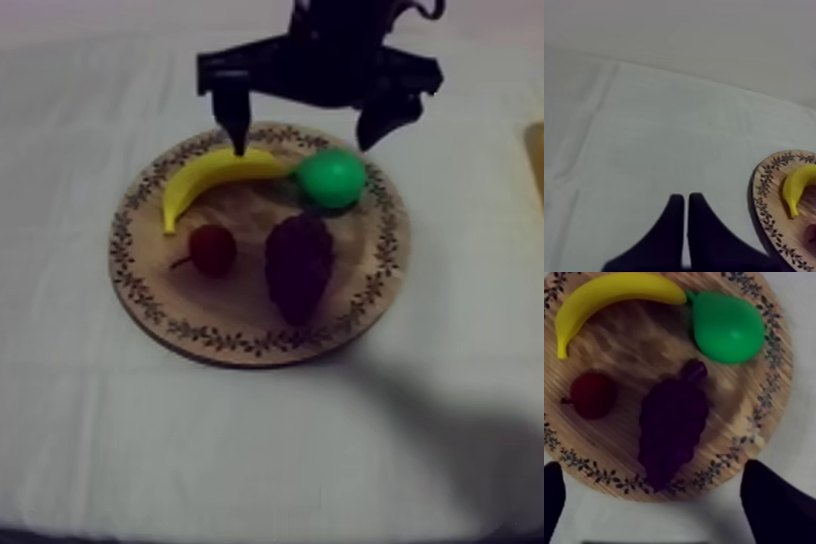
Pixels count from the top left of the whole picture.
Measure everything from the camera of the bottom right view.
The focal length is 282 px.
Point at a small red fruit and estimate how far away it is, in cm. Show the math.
Location: (591, 395)
Opposite edges: (580, 415), (605, 374)
Span in pixels = √((605 - 580)² + (415 - 374)²) = 48 px
Physical span ≈ 4.7 cm
Distance from the camera = focal length · physical span / span in pixels = 282 · 4.7 / 48 = 27.6 cm
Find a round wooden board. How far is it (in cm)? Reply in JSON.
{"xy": [754, 410], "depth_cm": 28.2}
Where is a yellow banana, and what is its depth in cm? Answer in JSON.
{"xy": [609, 296], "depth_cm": 25.4}
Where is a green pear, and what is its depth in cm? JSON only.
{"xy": [727, 326], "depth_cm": 22.1}
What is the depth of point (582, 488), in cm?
32.2
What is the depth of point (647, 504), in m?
0.32
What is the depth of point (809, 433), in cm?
29.2
